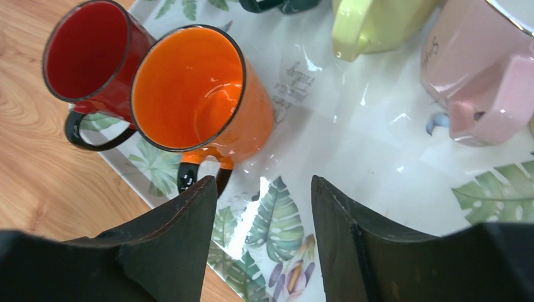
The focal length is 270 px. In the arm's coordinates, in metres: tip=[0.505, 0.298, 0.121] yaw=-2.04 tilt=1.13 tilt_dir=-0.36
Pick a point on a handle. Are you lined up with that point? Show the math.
Handle: at (75, 117)
Spot straight below the gripper: (282, 194)
Offset right in the picture ≈ -0.150 m
Offset up in the picture ≈ 0.057 m
Picture right, in the arm's axes = (cos(yaw), sin(yaw)) = (cos(-2.04), sin(-2.04)) = (-0.452, -0.892)
Picture up, in the arm's axes = (-sin(yaw), cos(yaw)) = (0.892, -0.452)
Move = offset right × picture right + offset up × picture up = -0.150 × (-0.452, -0.892) + 0.057 × (0.892, -0.452) = (0.119, 0.108) m
Target = tip + move = (0.505, 0.298) + (0.119, 0.108) = (0.624, 0.406) m
Distance to move = √(0.119² + 0.108²) = 0.161 m
Lined up (within 0.02 m)? 0.161 ≥ 0.02, so no
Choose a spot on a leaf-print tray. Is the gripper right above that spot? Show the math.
Leaf-print tray: at (360, 133)
Spot straight below the gripper: (282, 194)
Offset right in the picture ≈ 0.069 m
Offset up in the picture ≈ 0.048 m
Picture right, in the arm's axes = (cos(yaw), sin(yaw)) = (cos(-2.04), sin(-2.04)) = (-0.452, -0.892)
Picture up, in the arm's axes = (-sin(yaw), cos(yaw)) = (0.892, -0.452)
Move = offset right × picture right + offset up × picture up = 0.069 × (-0.452, -0.892) + 0.048 × (0.892, -0.452) = (0.012, -0.083) m
Target = tip + move = (0.505, 0.298) + (0.012, -0.083) = (0.517, 0.215) m
Distance to move = √(0.012² + (-0.083)²) = 0.084 m
Lined up (within 0.02 m)? 0.084 ≥ 0.02, so no
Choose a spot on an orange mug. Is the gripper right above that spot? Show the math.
Orange mug: at (203, 112)
Spot straight below the gripper: (282, 194)
Offset right in the picture ≈ -0.072 m
Offset up in the picture ≈ 0.077 m
Picture right, in the arm's axes = (cos(yaw), sin(yaw)) = (cos(-2.04), sin(-2.04)) = (-0.452, -0.892)
Picture up, in the arm's axes = (-sin(yaw), cos(yaw)) = (0.892, -0.452)
Move = offset right × picture right + offset up × picture up = -0.072 × (-0.452, -0.892) + 0.077 × (0.892, -0.452) = (0.101, 0.029) m
Target = tip + move = (0.505, 0.298) + (0.101, 0.029) = (0.606, 0.327) m
Distance to move = √(0.101² + 0.029²) = 0.105 m
Lined up (within 0.02 m)? 0.105 ≥ 0.02, so no
